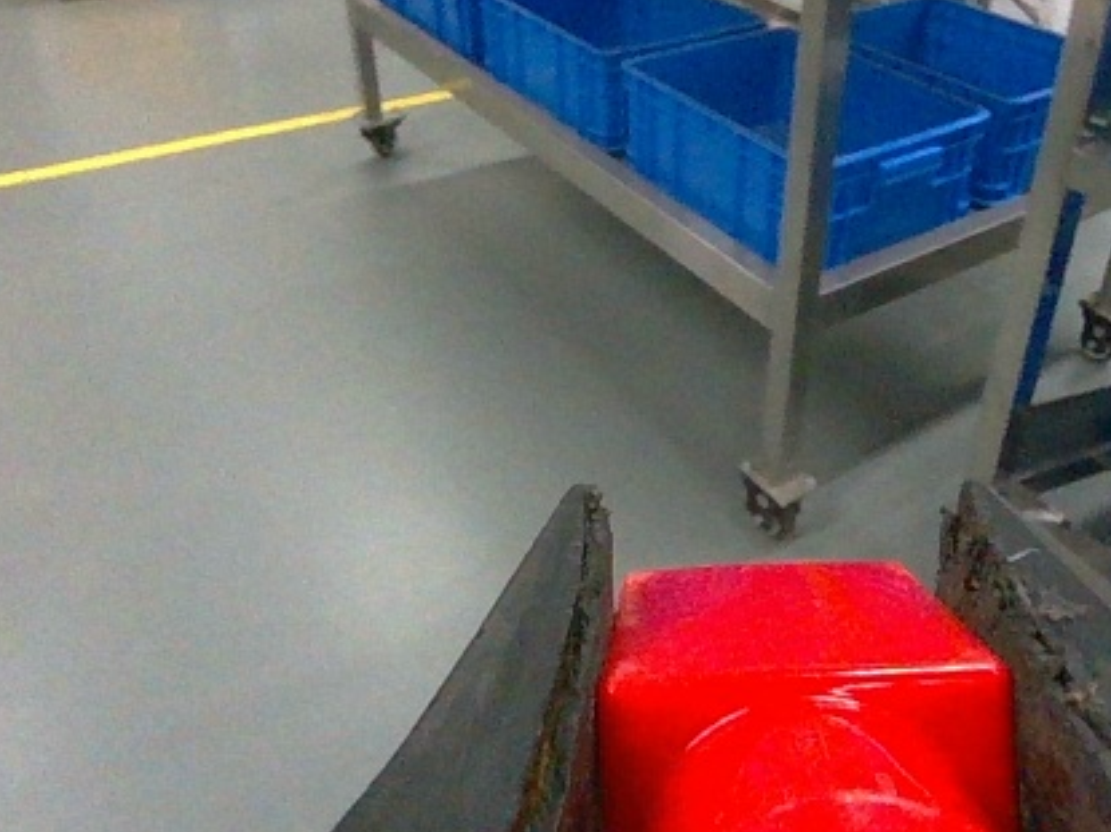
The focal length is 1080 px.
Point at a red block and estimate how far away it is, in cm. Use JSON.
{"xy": [807, 723], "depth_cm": 7.7}
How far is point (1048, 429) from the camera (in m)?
1.272
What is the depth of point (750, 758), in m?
0.075
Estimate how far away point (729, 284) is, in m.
1.394
